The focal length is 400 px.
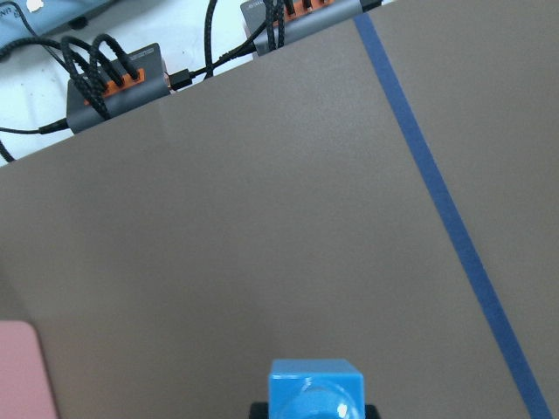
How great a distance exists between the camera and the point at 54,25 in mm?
378

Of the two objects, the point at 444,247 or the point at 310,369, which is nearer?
the point at 310,369

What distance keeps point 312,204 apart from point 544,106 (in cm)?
14.5

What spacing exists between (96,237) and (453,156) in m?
0.220

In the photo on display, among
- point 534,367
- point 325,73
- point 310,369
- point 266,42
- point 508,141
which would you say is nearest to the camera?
point 310,369

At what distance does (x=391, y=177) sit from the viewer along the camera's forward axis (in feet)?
0.771

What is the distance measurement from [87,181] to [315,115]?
0.151 m

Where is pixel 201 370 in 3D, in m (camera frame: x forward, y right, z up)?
(0.228, -0.045, -0.092)

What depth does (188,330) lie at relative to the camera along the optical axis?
23.3cm

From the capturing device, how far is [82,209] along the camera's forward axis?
0.256m

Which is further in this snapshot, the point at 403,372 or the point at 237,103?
the point at 237,103

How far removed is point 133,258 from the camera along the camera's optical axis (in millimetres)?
246

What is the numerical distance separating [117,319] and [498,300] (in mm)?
215

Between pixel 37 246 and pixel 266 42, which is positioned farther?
pixel 266 42

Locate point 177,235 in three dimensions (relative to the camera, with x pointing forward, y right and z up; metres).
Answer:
(0.245, -0.062, -0.016)

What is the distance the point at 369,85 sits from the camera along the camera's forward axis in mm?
248

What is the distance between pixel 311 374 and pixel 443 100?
0.598ft

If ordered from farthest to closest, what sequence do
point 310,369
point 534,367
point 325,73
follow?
point 325,73, point 534,367, point 310,369

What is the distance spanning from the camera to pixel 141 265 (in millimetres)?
244

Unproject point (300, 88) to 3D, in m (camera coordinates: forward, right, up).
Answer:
(0.253, 0.012, 0.075)

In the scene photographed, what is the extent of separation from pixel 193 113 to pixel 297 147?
71mm

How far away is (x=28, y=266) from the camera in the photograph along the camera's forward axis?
9.97 inches

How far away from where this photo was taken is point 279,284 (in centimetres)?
23.2
